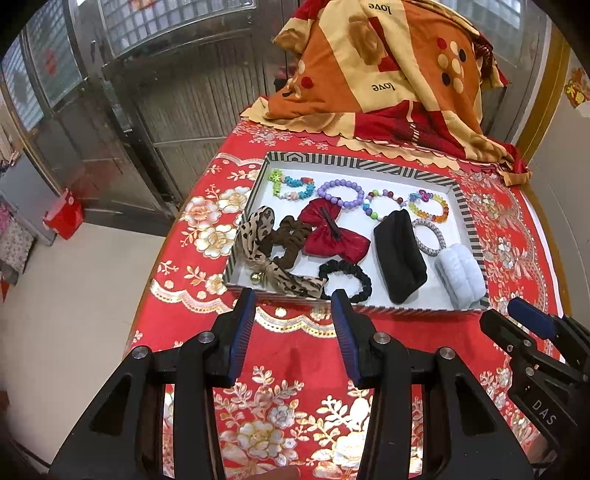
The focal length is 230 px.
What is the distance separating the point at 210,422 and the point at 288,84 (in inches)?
24.82

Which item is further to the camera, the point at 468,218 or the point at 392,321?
the point at 468,218

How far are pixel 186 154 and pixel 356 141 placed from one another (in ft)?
2.785

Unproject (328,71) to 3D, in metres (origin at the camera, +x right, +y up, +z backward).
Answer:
(0.082, 0.381, -0.403)

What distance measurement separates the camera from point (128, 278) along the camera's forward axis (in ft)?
3.864

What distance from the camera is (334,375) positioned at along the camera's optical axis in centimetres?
21.1

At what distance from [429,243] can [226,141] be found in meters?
0.411

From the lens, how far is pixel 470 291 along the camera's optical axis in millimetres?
209

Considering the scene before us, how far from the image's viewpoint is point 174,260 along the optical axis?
0.931 ft

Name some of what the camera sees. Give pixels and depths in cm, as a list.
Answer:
- black scrunchie (347, 279): 26.6 cm

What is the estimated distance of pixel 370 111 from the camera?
1.426 feet

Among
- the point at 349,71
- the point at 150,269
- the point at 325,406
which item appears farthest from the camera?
the point at 150,269

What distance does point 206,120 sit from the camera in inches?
30.32

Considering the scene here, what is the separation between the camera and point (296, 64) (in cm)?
54.1

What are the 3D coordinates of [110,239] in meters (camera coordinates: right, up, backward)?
(-1.401, 0.016, -1.343)

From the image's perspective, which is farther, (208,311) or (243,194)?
(243,194)

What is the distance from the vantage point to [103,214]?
57.13 inches

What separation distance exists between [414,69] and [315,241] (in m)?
0.479
